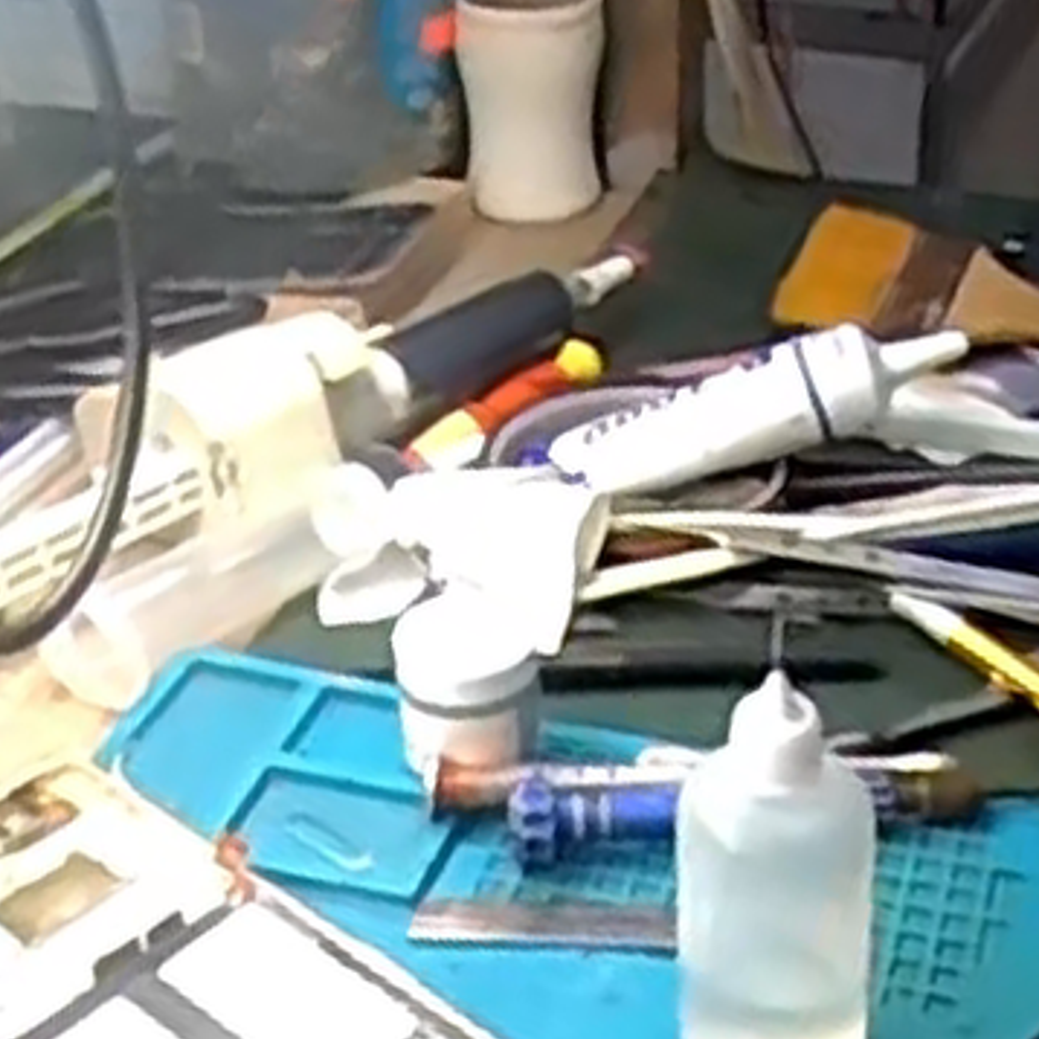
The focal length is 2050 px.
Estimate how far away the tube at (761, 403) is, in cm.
56.5
